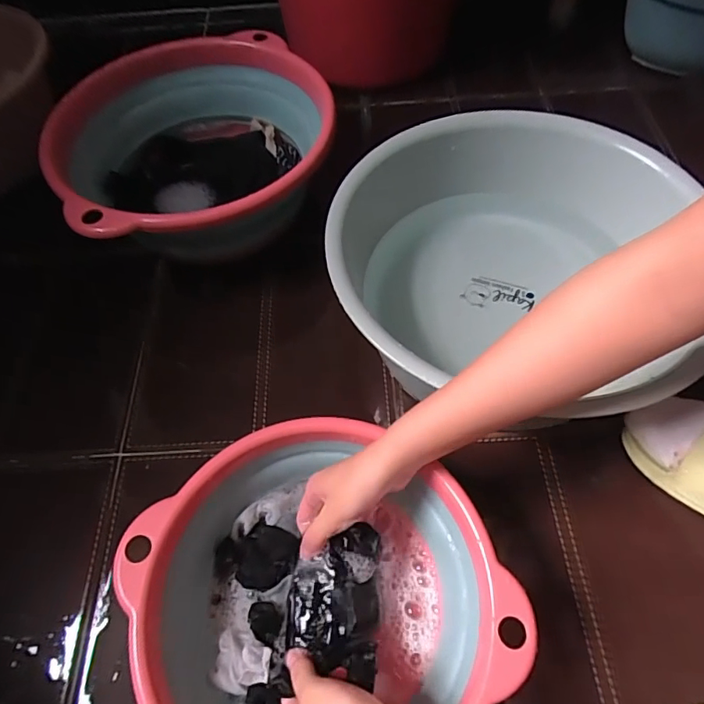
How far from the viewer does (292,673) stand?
351 millimetres

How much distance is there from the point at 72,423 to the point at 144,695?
1.809 ft

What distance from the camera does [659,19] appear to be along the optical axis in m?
0.790

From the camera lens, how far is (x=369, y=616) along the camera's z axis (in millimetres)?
413

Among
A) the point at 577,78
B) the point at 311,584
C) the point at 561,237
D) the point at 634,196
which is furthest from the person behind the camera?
the point at 577,78

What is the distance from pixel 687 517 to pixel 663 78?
750 millimetres

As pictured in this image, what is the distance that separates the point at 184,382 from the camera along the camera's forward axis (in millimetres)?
787

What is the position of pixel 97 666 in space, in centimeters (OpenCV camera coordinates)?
(-22.6, 27.9, 42.9)

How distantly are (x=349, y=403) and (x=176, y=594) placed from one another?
434 mm

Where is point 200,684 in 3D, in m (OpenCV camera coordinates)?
(-0.117, 0.258, 0.376)

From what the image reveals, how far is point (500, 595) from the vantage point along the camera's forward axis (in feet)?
1.160

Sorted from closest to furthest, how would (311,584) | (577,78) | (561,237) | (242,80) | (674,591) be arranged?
(311,584)
(674,591)
(561,237)
(242,80)
(577,78)

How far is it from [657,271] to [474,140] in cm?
37.8

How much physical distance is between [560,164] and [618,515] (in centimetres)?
41.2

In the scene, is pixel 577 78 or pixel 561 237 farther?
pixel 577 78

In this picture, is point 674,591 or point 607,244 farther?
point 607,244

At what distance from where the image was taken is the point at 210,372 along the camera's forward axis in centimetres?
78.8

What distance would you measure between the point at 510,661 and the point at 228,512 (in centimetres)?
25.5

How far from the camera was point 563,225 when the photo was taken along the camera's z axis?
0.617m

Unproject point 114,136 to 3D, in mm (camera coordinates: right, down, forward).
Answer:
(-378, -343, 770)

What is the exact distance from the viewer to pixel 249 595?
1.379 feet

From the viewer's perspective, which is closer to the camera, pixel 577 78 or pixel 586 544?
pixel 586 544

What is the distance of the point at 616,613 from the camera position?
48.7 cm
